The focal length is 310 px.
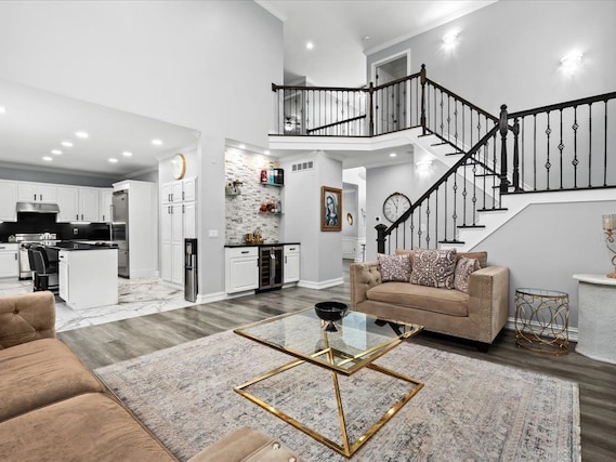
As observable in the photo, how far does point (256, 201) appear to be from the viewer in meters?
6.31

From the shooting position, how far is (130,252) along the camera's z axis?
722cm

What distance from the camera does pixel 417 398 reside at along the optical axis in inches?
82.7

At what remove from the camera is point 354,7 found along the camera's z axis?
6.14 meters

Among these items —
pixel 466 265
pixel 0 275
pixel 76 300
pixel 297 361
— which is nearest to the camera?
pixel 297 361

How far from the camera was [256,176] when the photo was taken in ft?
20.7

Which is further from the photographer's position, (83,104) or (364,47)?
(364,47)

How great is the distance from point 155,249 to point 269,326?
6402 mm

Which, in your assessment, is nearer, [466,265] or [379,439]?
[379,439]

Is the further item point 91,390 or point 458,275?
point 458,275

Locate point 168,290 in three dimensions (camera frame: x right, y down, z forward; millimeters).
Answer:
(-2717, 1158, 5913)

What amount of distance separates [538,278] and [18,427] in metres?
4.35

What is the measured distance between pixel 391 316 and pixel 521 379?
1310mm

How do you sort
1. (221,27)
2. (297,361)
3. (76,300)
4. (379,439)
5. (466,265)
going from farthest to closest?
(221,27) > (76,300) > (466,265) > (297,361) > (379,439)

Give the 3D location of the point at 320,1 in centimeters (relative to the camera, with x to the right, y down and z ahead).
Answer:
(25, -451, 601)

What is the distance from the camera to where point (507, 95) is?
5659 millimetres

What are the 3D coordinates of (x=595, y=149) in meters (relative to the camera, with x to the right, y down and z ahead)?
(4.50, -1.27, 4.80)

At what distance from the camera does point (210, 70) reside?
5.04m

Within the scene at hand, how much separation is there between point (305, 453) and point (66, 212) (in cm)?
923

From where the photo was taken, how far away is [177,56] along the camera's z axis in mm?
4602

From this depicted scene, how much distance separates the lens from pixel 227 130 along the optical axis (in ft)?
17.4

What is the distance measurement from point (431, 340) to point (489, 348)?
0.54 meters

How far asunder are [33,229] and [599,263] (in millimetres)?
11100
